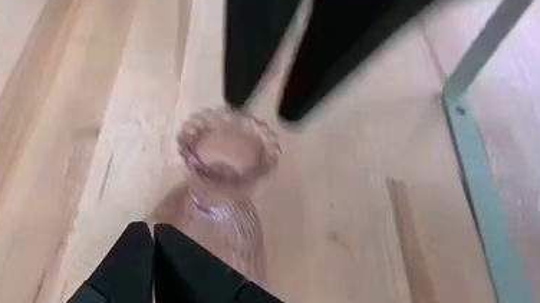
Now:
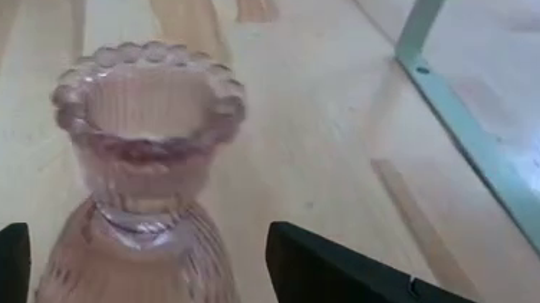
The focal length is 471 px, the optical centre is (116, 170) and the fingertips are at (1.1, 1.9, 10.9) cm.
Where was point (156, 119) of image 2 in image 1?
[231, 157]
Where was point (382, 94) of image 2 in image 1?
[418, 125]
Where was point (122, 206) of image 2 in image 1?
[203, 197]
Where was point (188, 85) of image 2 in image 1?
[252, 141]
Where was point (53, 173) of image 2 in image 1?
[153, 153]
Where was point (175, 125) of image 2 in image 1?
[240, 159]
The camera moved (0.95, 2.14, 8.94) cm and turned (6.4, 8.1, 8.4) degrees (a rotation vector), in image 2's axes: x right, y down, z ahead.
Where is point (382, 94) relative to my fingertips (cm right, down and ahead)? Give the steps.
Match in image 1: (418, 125)
Lens distortion: small
With the camera's turn undone = (418, 125) rotated by (-6.4, -8.1, -8.4) degrees = (324, 144)
Parallax in x = 324 - 382 = -58 px
Pixels from centre = 324 - 116 = 208 px
Depth = (focal length · move right - pixels from centre · move ahead) / parallax = (471 · 0.95 - 208 · 8.94) / (-58) = (447.45 - 1859.52) / (-58) = -1412.07 / (-58) = 24.3 cm
Right of the camera ≈ 13.9 cm
Down from the camera ≈ -4.0 cm
Offset = (right, down, depth) - fingertips = (13.9, -4.0, 24.3) - (1.1, 1.9, 10.9) = (12.8, -5.9, 13.4) cm
Between the fingers? no
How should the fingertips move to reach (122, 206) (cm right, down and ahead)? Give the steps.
Match in image 1: (203, 197)
Lens distortion: small
With the camera's turn undone = (203, 197) rotated by (-6.4, -8.1, -8.4) degrees = (143, 241)
Parallax in y = 241 - 206 = 35 px
Pixels from centre = 241 - 170 = 71 px
Depth = (focal length · move down - pixels from centre · move ahead) / parallax = (471 · 2.14 - 71 · 8.94) / 35 = (1007.94 - 634.74) / 35 = 373.2 / 35 = 10.7 cm
Right of the camera = (x - centre x) · depth / focal length = (122 - 116) · 10.7 / 471 = 0.1 cm
Down from the camera = (y - centre y) · depth / focal length = (206 - 170) · 10.7 / 471 = 0.8 cm
Offset = (right, down, depth) - fingertips = (0.1, 0.8, 10.7) - (1.1, 1.9, 10.9) = (-1.0, -1.1, -0.2) cm
Between the fingers? maybe
